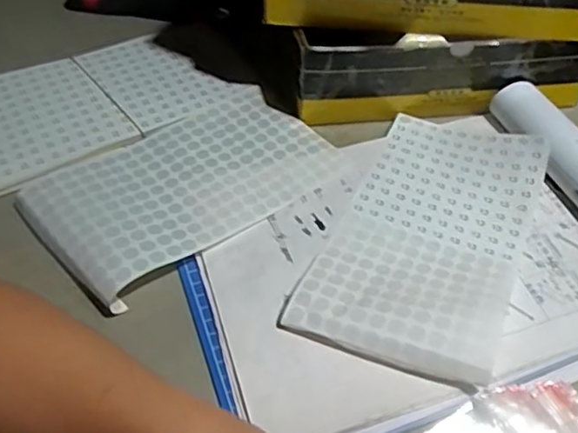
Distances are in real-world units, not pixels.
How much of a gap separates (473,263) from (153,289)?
21.1cm

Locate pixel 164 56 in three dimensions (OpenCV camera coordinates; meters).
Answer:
(-0.109, -0.141, 0.529)

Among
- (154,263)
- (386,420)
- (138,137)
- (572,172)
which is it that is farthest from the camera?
(138,137)

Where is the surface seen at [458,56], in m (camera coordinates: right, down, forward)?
(0.132, -0.124, 0.454)

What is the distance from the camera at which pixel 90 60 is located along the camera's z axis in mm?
521

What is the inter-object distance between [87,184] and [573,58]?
1.267 feet

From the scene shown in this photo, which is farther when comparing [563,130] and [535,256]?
[563,130]

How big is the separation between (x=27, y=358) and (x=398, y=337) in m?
0.20

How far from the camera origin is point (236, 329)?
1.200 feet

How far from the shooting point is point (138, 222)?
1.316 feet

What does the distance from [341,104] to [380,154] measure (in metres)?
0.05

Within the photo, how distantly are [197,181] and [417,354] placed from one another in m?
0.20

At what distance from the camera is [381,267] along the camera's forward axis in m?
0.39

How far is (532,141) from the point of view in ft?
1.44

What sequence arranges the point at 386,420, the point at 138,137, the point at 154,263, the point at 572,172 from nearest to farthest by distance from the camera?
1. the point at 386,420
2. the point at 154,263
3. the point at 572,172
4. the point at 138,137

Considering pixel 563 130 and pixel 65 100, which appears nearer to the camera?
pixel 563 130

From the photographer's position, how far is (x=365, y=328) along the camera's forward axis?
1.138 ft

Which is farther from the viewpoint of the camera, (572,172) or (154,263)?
(572,172)

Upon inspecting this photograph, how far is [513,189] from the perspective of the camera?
1.399 ft

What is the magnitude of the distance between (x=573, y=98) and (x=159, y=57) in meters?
0.36

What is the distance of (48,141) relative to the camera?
458 millimetres

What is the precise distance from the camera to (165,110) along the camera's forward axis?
48.4 cm

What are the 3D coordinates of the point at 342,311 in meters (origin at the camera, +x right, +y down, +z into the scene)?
(0.032, 0.058, 0.357)
